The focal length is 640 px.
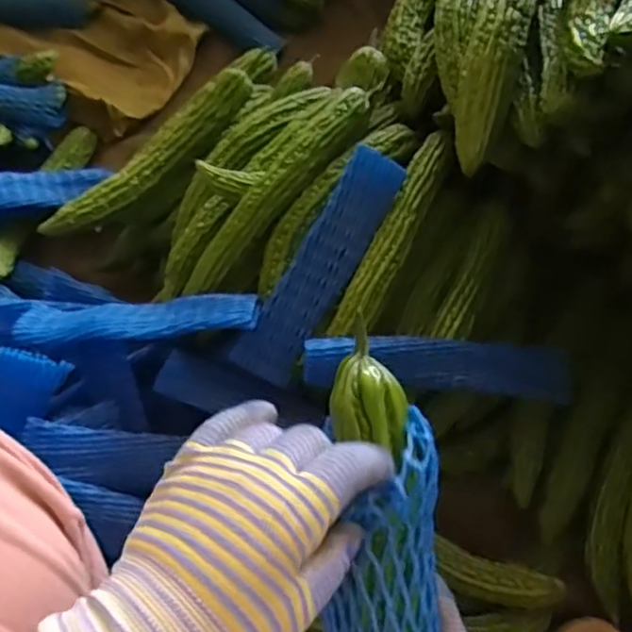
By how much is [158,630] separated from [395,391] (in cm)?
16.6

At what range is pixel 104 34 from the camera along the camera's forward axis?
99.3cm

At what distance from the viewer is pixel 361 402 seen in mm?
338

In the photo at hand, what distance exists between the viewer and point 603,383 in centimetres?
65.7

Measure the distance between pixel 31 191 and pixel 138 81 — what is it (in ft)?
0.933

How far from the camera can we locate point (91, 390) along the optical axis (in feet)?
2.112

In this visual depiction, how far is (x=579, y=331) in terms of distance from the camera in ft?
2.248

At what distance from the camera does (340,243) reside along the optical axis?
600 mm

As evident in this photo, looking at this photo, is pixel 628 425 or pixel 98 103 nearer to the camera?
pixel 628 425

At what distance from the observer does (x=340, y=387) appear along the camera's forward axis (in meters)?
0.347

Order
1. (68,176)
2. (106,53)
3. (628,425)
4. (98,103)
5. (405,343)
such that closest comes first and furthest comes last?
(405,343) < (628,425) < (68,176) < (98,103) < (106,53)

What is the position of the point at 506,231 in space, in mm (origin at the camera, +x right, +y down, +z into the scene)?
(187, -83, 631)

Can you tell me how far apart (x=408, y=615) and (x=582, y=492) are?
382mm

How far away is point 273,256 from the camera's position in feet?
2.040

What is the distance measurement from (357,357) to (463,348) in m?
0.249

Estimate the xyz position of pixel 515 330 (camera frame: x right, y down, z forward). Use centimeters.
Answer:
(20.7, 1.5, 66.4)

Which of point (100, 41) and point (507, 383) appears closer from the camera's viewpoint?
point (507, 383)

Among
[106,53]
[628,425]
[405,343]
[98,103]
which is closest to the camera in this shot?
[405,343]

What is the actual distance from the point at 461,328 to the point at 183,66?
61.1 cm

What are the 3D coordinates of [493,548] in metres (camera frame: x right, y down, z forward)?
(0.176, 0.230, 0.633)

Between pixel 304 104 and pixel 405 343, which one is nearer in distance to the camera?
pixel 405 343

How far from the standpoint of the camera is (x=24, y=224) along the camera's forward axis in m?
0.782

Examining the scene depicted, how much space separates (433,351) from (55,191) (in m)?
0.509
